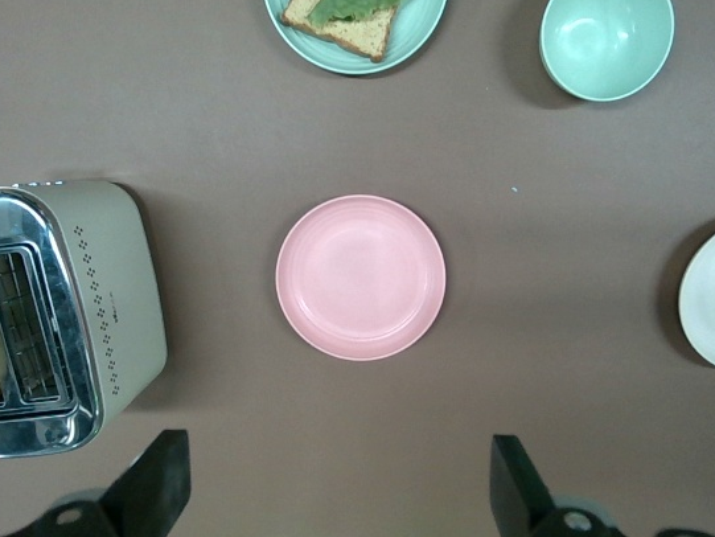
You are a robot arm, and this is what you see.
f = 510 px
- pixel <235, 335> distance to camera: 64.4 cm
- pixel <410, 226> depth from viewpoint: 60.5 cm
- 3D dist pixel <33, 234> to pixel <342, 237>: 31.1 cm
- depth at pixel <33, 234>: 45.0 cm
- far object pixel <275, 455> vs pixel <550, 121>: pixel <275, 455>
- 3D dist pixel <275, 455> to pixel <550, 121>: 53.7 cm
